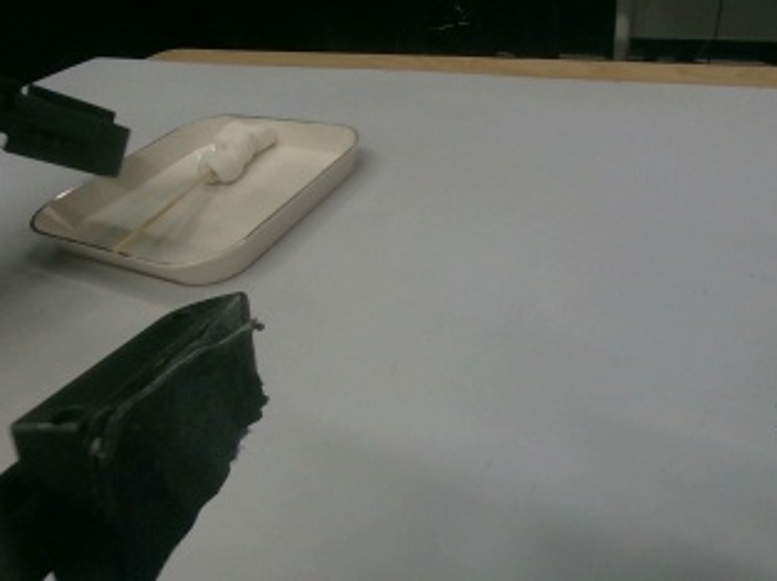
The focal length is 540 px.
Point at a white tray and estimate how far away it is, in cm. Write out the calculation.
Position in the image: (231, 218)
Edge pixels: (102, 260), (337, 126)
Size in pixels = √((337 - 102)² + (260 - 126)²) = 271 px
Actual size ≈ 15.7 cm
Distance from the camera = focal length · actual size / size in pixels = 540 · 15.7 / 271 = 31.3 cm
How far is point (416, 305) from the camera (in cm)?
23.6
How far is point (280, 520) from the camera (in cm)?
16.7
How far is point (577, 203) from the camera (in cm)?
28.1
